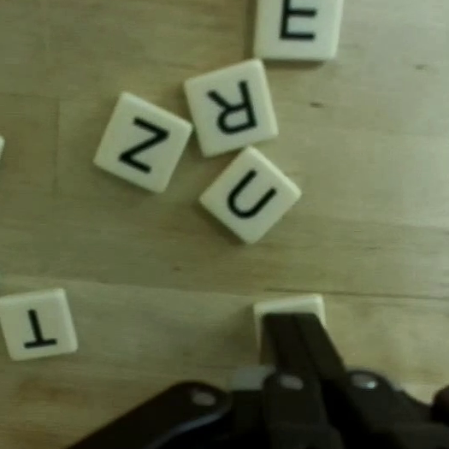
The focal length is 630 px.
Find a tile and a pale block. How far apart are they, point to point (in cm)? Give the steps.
Tile: at (227, 94), depth ≈ 14.5 cm
Pale block: at (251, 197), depth ≈ 15.5 cm
Offset in the image plane ≈ 2.3 cm
Depth offset = 15.5 - 14.5 = 1.0 cm
Total distance = √(offset in the image plane² + depth offset²) = √(2.3² + 1.0²) = 2.5 cm
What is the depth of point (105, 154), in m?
0.150
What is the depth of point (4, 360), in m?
0.178
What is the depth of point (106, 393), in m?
0.183
